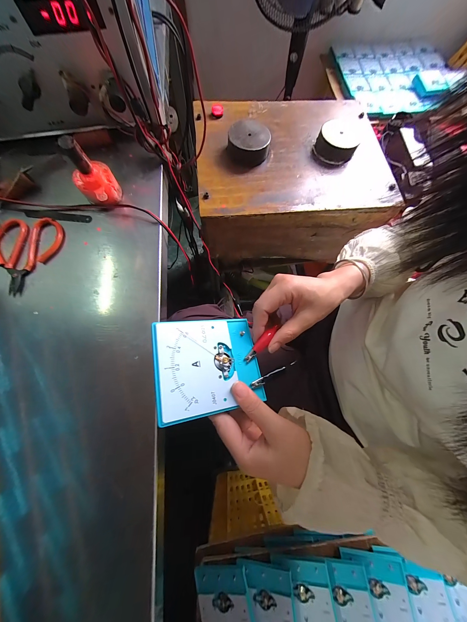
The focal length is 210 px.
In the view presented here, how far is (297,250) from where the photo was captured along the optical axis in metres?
0.596

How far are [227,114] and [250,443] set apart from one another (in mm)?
699

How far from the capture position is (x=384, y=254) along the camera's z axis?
29.5 centimetres

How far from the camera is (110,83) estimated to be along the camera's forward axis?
0.903ft

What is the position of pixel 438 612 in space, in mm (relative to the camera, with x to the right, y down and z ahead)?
(339, 499, 347)

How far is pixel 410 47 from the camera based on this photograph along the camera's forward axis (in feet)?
3.260

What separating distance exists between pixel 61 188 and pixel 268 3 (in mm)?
910

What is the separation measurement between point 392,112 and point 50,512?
1542mm

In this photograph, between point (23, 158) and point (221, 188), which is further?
point (221, 188)

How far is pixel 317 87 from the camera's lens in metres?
1.079

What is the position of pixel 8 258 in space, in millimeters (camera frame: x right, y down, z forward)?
(-290, -67, 271)

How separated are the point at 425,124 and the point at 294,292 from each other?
724mm

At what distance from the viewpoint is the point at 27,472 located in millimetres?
253

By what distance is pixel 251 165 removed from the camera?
483mm

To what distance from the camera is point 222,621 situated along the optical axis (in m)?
0.348

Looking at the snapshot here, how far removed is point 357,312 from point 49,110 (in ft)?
1.809

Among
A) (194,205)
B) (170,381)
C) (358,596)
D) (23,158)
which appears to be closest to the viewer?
(170,381)

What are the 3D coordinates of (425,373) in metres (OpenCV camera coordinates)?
(0.185, 0.060, 0.202)

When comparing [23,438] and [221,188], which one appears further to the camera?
[221,188]

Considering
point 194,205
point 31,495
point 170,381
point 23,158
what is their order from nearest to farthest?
point 170,381 < point 31,495 < point 23,158 < point 194,205

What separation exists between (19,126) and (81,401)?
42.3 centimetres

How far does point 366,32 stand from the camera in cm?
92.3

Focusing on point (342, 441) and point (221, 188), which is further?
point (221, 188)
